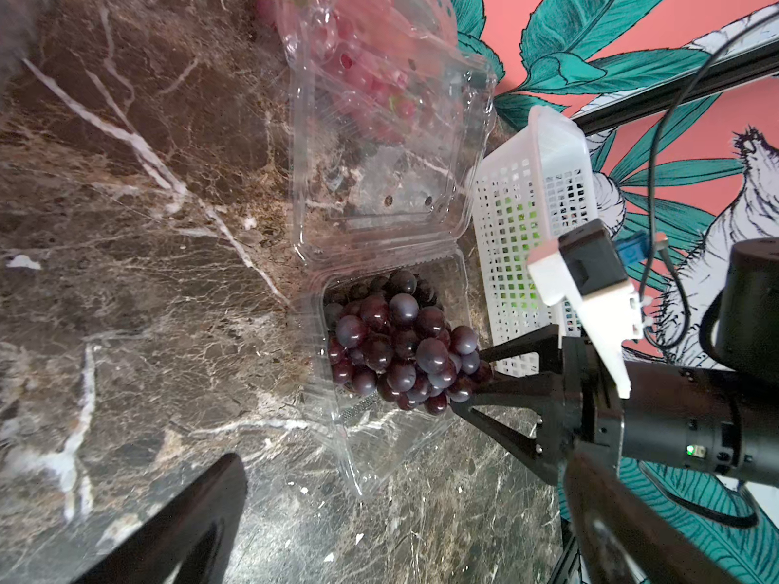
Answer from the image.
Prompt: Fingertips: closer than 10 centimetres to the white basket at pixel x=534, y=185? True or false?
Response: False

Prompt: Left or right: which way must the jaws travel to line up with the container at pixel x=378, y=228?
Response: left

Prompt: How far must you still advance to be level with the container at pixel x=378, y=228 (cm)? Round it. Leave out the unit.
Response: 23

